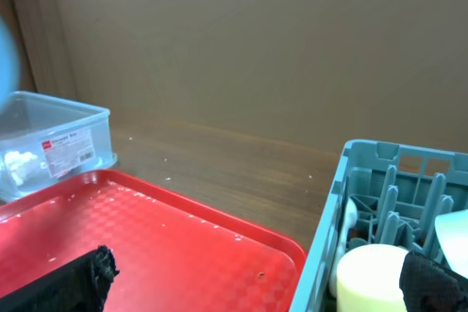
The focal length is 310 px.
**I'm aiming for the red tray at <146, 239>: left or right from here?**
left

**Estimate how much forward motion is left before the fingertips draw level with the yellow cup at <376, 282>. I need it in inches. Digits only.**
2.8

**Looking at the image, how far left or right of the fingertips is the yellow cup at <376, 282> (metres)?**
right: 0.077

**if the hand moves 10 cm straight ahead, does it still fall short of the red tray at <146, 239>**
Yes.

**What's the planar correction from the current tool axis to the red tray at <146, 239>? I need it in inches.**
left: 5.4 and down: 7.3

